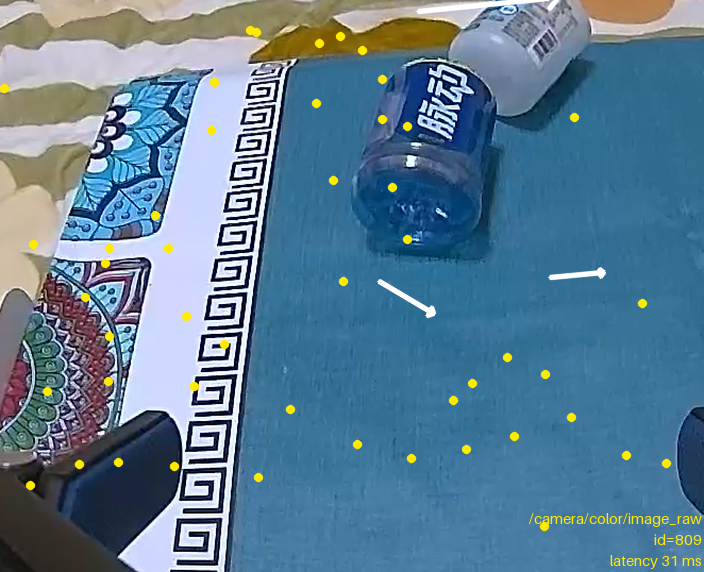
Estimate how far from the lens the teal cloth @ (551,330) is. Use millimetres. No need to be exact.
372
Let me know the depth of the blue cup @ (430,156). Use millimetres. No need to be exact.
371
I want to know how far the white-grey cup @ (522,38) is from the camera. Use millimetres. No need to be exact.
422
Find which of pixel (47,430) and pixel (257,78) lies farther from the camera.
pixel (257,78)
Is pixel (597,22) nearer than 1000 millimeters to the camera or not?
Yes
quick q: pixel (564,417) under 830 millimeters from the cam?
Yes
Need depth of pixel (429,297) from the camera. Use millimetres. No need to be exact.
396
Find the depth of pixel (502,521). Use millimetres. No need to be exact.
320
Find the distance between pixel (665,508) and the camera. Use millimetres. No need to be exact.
308
